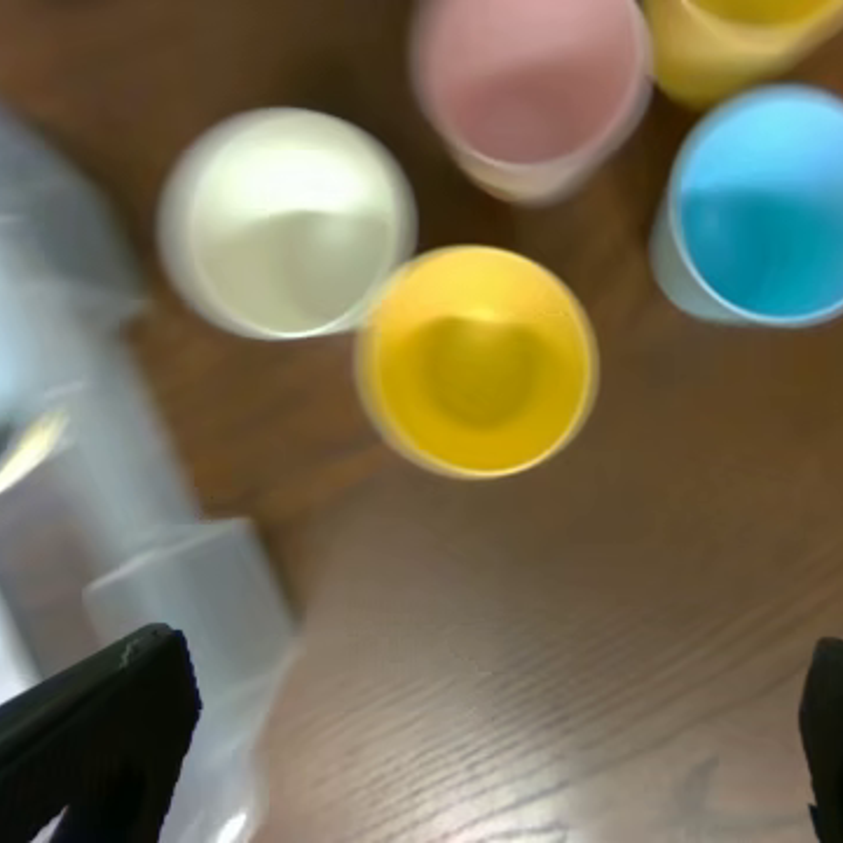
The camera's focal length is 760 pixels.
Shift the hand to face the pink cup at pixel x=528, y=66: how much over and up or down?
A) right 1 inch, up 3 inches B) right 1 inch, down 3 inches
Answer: A
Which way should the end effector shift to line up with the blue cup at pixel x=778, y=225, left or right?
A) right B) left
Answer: A
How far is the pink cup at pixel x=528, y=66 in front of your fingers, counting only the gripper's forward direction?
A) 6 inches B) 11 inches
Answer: B
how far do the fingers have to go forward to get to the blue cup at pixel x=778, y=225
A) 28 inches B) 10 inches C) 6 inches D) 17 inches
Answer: B
